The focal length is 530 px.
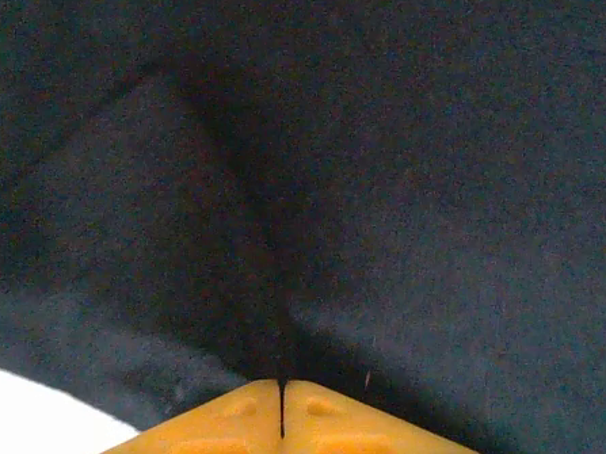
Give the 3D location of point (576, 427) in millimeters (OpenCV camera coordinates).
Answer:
(59, 44, 119)

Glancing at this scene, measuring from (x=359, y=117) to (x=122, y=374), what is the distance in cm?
7.5

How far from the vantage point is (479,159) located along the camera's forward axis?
0.340ft

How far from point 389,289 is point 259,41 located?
5.6 cm

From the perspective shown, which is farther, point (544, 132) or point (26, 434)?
point (26, 434)

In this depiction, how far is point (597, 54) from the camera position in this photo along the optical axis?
0.10 meters

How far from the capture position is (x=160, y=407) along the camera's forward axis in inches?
4.58

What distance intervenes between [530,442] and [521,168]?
0.06m

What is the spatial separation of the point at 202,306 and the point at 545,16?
0.09 m

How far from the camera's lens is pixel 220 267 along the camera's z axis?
0.11m

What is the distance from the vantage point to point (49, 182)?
0.342 feet

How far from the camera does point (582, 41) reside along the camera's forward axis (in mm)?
96

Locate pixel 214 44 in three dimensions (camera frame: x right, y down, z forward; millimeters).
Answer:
(-16, -34, 96)

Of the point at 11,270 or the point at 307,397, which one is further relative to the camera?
the point at 11,270

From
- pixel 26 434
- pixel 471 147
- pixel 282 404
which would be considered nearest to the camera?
pixel 282 404

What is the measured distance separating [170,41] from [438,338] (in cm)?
8.1

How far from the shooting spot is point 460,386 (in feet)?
0.38

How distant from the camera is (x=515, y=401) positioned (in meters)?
0.12

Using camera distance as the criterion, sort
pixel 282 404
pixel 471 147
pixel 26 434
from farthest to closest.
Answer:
pixel 26 434, pixel 471 147, pixel 282 404

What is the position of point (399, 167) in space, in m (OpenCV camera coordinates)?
(0.019, -0.012, 0.104)

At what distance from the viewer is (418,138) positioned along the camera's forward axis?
0.10 meters

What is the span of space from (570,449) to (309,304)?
6.6 cm
